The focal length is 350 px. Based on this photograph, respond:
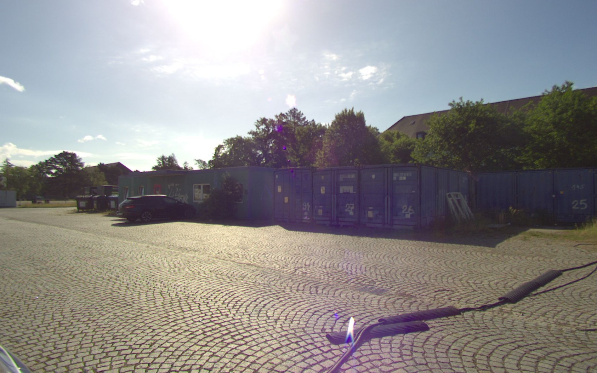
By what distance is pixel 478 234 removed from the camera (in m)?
13.0

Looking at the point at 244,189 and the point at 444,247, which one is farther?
the point at 244,189

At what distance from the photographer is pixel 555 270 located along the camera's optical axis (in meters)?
7.17

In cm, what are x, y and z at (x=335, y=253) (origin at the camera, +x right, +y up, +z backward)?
(101, -178, -954)

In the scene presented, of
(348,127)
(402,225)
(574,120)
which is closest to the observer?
(402,225)

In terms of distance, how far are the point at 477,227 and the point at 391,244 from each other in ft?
15.7

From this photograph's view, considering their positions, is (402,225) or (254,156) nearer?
(402,225)

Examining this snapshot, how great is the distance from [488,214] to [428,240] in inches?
294

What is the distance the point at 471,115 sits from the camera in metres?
30.9

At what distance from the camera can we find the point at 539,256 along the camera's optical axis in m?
8.60

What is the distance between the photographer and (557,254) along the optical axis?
8.75 meters

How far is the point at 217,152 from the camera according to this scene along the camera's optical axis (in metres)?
51.9

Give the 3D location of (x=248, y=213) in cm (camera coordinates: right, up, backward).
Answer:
(-280, -147, -1978)

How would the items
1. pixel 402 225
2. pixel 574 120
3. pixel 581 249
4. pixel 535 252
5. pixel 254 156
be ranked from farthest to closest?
pixel 254 156, pixel 574 120, pixel 402 225, pixel 581 249, pixel 535 252

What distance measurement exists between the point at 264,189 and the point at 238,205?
1746 mm

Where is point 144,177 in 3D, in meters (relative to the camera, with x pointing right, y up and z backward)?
(-10.50, 0.60, -23.98)

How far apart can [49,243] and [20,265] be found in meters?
4.36

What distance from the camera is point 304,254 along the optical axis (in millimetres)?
9625

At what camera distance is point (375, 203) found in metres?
14.4

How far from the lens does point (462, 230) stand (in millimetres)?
13260

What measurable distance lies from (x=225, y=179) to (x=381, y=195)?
992cm

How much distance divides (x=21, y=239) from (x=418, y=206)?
584 inches

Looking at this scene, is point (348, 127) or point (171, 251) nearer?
point (171, 251)
